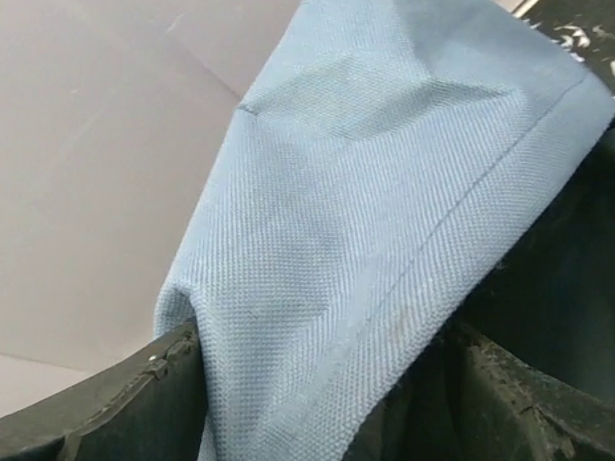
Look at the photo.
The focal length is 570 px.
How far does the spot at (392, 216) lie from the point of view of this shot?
~13.8 centimetres.

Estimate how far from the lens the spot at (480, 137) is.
~14.5 centimetres.

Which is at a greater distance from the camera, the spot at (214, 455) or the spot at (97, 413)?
The spot at (214, 455).

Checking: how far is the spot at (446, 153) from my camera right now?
~14.4 centimetres.

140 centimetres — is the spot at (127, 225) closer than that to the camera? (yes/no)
Yes.

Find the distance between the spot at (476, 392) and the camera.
~10.9 centimetres.

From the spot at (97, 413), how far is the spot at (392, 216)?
~8.0 centimetres.

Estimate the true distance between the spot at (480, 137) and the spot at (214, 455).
~10.0 centimetres.

